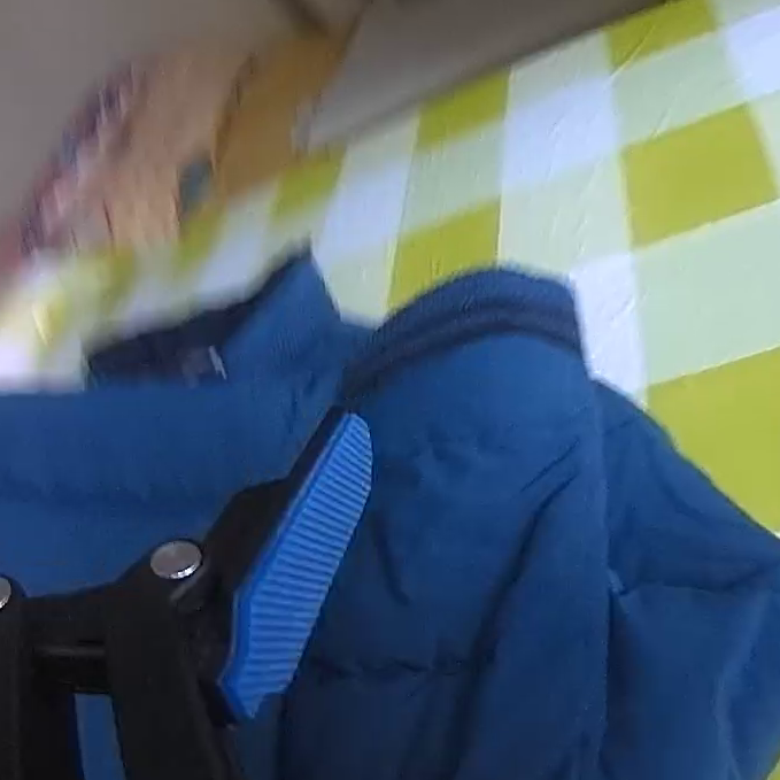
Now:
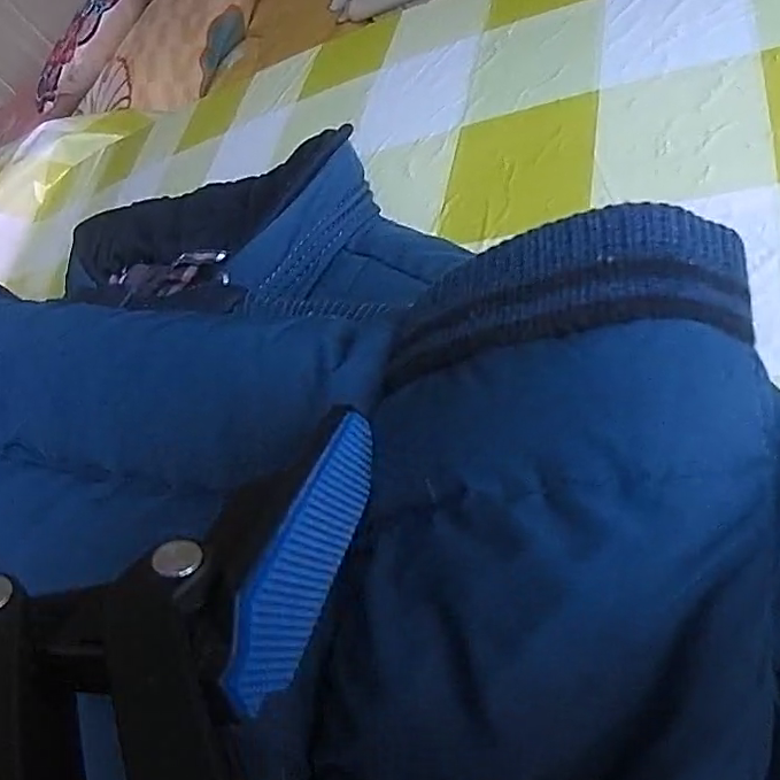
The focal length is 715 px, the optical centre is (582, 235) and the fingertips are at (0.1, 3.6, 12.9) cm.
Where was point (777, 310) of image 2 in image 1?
[632, 342]
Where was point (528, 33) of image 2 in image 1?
[448, 153]
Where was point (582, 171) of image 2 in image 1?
[491, 259]
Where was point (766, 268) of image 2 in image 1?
[624, 312]
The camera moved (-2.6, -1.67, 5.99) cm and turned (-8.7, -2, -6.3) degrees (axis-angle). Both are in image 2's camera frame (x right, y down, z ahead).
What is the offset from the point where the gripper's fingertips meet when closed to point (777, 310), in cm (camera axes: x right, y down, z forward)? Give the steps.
In image 1: (632, 342)
Lens distortion: small
With the camera's turn undone = (632, 342) rotated by (8.7, 2, 6.3) degrees = (650, 239)
Parallax in x = 650 - 777 = -127 px
Pixels from centre = 650 - 582 = 68 px
Depth = (focal length * move right - pixels from centre * move ahead) / parallax = (715 * (-2.6) - 68 * 5.99) / (-127) = (-1859 - 407.32) / (-127) = -2266.32 / (-127) = 17.8 cm
Right of the camera = (x - centre x) * depth / focal length = (777 - 582) * 17.8 / 715 = 4.9 cm
Down from the camera = (y - centre y) * depth / focal length = (310 - 235) * 17.8 / 715 = 1.9 cm
Offset = (right, down, depth) - fingertips = (4.9, 1.9, 17.8) - (0.1, 3.6, 12.9) = (4.8, -1.7, 4.9) cm
If I closed now, would that point be between the fingertips? no
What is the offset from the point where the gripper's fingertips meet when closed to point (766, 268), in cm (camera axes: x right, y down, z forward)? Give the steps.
In image 1: (624, 312)
Lens distortion: small
With the camera's turn undone = (624, 312) rotated by (8.7, 2, 6.3) degrees = (646, 209)
Parallax in x = 646 - 766 = -120 px
Pixels from centre = 646 - 582 = 64 px
Depth = (focal length * move right - pixels from centre * move ahead) / parallax = (715 * (-2.6) - 64 * 5.99) / (-120) = (-1859 - 383.36) / (-120) = -2242.36 / (-120) = 18.7 cm
Right of the camera = (x - centre x) * depth / focal length = (766 - 582) * 18.7 / 715 = 4.8 cm
Down from the camera = (y - centre y) * depth / focal length = (268 - 235) * 18.7 / 715 = 0.9 cm
Offset = (right, down, depth) - fingertips = (4.8, 0.9, 18.7) - (0.1, 3.6, 12.9) = (4.7, -2.7, 5.8) cm
If I closed now, would that point be between the fingertips? no
